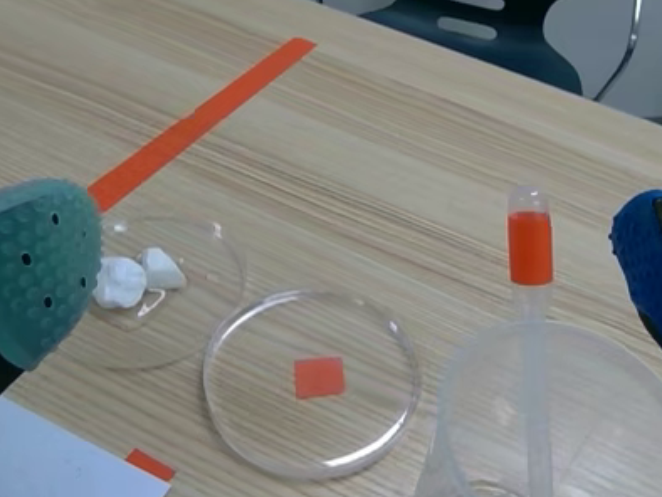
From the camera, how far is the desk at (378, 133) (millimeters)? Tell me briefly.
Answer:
Depth: 431 millimeters.
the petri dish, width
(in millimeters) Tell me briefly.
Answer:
roughly 92 millimeters
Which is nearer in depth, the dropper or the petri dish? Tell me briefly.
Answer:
The dropper is the nearer one.
